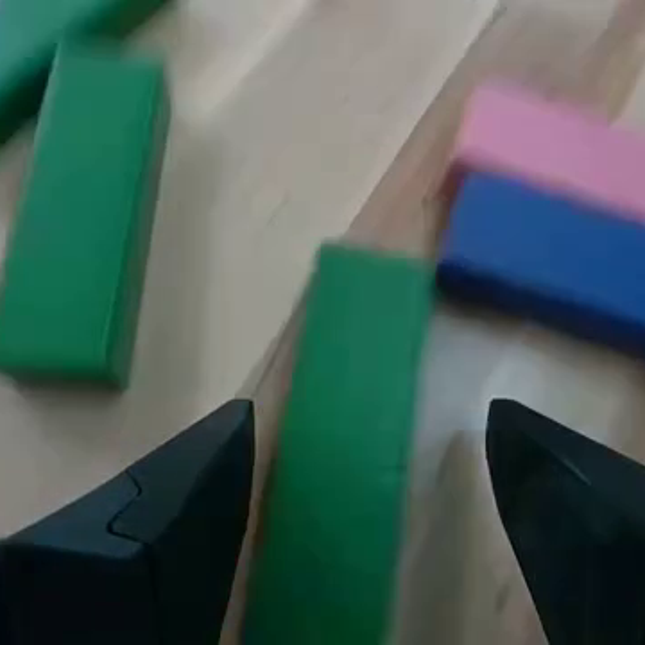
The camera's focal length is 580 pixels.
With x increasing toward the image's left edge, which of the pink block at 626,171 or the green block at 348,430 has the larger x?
the green block
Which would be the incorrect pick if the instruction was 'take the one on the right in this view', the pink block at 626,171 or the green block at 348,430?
the green block
